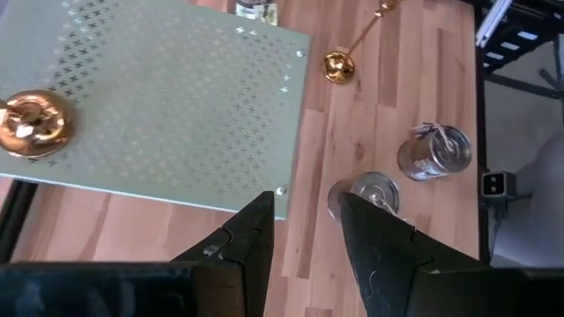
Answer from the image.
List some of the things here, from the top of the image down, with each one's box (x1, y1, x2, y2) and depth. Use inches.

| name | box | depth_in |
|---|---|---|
| perforated green metal board | [0, 0, 309, 217] | 12.0 |
| shiny copper bell | [0, 90, 74, 158] | 9.9 |
| metal tin can | [397, 126, 471, 181] | 17.6 |
| metal tin can | [328, 172, 399, 221] | 16.0 |

